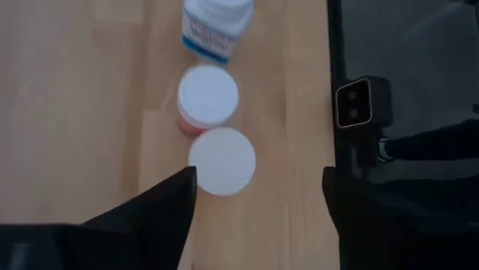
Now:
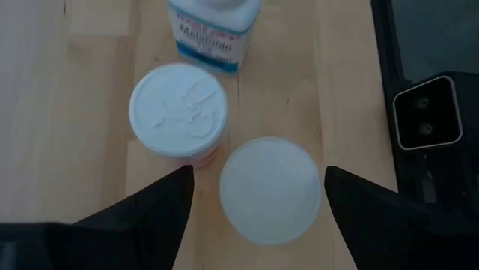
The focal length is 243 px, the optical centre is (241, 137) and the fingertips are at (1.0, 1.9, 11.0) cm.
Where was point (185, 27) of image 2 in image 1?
[195, 29]
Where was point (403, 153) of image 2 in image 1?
[339, 130]
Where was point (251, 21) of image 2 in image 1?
[244, 30]
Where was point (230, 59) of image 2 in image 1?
[224, 54]
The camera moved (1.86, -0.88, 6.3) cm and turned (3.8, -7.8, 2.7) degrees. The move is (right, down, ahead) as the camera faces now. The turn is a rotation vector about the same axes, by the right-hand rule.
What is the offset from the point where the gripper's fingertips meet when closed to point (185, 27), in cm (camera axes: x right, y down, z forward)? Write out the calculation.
Same point in image 1: (195, 29)
Lens distortion: small
Without the rotation = (195, 29) rotated by (-3.8, 7.8, -2.7) degrees = (225, 51)
Shift in x = 225 - 185 = 40 px
Pixels from centre = 225 - 241 = -16 px
Depth = (focal length · move right - pixels from centre · move ahead) / shift = (243 · 1.86 - (-16) · 6.3) / 40 = (451.98 - (-100.8)) / 40 = 552.78 / 40 = 13.8 cm
Right of the camera = (x - centre x) · depth / focal length = (185 - 241) · 13.8 / 243 = -3.2 cm
Down from the camera = (y - centre y) · depth / focal length = (27 - 137) · 13.8 / 243 = -6.2 cm
From the fingertips = (right, down, depth) - fingertips = (-3.2, -6.2, 13.8) - (1.0, 1.9, 11.0) = (-4.2, -8.1, 2.8) cm
Between the fingers? no
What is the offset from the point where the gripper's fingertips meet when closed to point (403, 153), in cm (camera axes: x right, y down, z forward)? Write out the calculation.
Same point in image 1: (339, 130)
Lens distortion: small
Without the rotation = (339, 130) rotated by (-3.8, 7.8, -2.7) degrees = (380, 140)
Shift in x = 380 - 403 = -23 px
Pixels from centre = 380 - 241 = 139 px
Depth = (focal length · move right - pixels from centre · move ahead) / shift = (243 · 1.86 - 139 · 6.3) / (-23) = (451.98 - 875.7) / (-23) = -423.72 / (-23) = 18.4 cm
Right of the camera = (x - centre x) · depth / focal length = (403 - 241) · 18.4 / 243 = 12.3 cm
Down from the camera = (y - centre y) · depth / focal length = (153 - 137) · 18.4 / 243 = 1.2 cm
From the fingertips = (right, down, depth) - fingertips = (12.3, 1.2, 18.4) - (1.0, 1.9, 11.0) = (11.3, -0.7, 7.4) cm
Between the fingers? no
